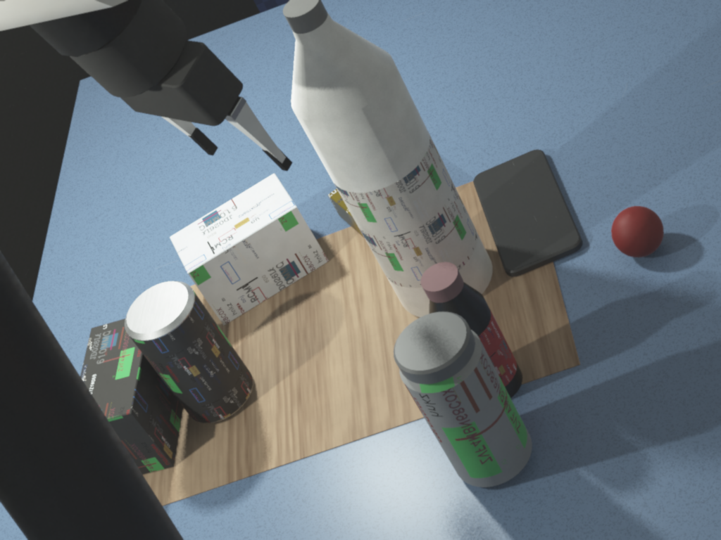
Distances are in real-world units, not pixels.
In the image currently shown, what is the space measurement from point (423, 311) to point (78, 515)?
478mm

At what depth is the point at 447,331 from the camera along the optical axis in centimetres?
102.8

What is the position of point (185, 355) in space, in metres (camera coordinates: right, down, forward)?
(-0.147, 0.072, 1.210)

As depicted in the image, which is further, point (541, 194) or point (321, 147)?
point (541, 194)

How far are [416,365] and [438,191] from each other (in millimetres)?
208

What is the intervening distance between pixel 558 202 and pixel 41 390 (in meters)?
0.608

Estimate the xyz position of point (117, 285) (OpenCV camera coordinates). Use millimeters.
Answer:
(-247, 16, 1471)

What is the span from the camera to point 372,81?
1.100 m

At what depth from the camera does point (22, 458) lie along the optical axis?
0.809m

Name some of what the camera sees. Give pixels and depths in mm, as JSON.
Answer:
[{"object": "bottle", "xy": [380, 156], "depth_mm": 1129}, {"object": "box", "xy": [248, 249], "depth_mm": 1322}]

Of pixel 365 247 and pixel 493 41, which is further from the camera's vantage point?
pixel 493 41

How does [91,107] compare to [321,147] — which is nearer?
[321,147]

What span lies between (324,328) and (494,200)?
0.195 meters

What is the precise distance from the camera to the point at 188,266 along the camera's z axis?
4.323 feet

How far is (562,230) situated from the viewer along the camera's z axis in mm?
1252

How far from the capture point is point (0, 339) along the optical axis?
0.777 metres

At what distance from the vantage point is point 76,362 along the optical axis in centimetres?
141.1

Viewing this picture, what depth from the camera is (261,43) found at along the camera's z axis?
169.2 centimetres
